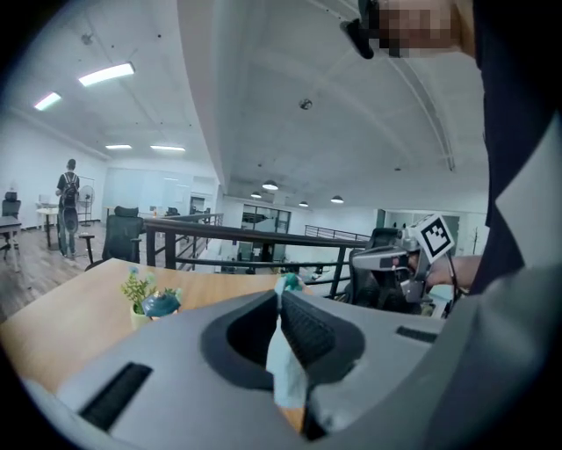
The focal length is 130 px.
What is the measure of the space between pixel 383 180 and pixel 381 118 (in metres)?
3.00

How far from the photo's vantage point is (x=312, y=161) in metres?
4.13

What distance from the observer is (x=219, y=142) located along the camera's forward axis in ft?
6.01

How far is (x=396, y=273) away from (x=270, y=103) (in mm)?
3278

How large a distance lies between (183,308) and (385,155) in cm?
471.7

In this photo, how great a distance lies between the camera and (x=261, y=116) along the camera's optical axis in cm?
254.7

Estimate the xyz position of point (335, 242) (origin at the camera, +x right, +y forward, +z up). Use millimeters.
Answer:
(517, 1148, -157)

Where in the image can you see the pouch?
(283, 361)

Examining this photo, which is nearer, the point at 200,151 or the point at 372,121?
the point at 372,121

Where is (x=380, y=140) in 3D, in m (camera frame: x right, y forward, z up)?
(2.474, 2.424, 2.075)

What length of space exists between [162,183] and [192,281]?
504.6 centimetres

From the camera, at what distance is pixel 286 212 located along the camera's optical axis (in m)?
7.10

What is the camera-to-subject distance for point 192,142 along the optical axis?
3.62 metres

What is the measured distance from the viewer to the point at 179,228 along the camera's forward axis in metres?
0.69

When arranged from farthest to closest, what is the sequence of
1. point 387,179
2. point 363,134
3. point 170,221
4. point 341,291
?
point 387,179
point 363,134
point 341,291
point 170,221

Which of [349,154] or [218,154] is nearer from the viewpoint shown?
[218,154]

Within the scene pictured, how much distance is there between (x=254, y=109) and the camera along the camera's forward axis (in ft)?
7.67

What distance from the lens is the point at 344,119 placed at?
2227 mm
